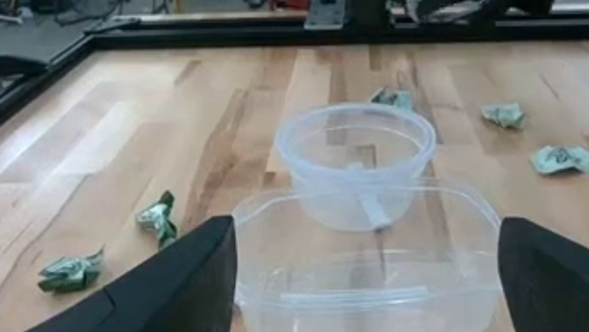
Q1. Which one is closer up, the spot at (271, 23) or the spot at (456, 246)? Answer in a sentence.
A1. It looks like the spot at (456, 246) is nearer.

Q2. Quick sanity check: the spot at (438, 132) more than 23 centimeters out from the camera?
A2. Yes

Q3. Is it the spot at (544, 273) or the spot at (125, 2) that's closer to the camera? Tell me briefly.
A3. The spot at (544, 273), by the look of it.

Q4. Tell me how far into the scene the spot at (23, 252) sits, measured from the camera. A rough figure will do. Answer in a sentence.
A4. It's roughly 34 centimeters from the lens.

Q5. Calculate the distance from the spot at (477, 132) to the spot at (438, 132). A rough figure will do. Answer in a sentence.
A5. They're about 3 centimeters apart.

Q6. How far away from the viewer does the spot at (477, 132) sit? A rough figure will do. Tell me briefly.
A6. About 48 centimeters from the camera.

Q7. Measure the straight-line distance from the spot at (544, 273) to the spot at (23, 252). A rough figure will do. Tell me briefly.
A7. Close to 33 centimeters.

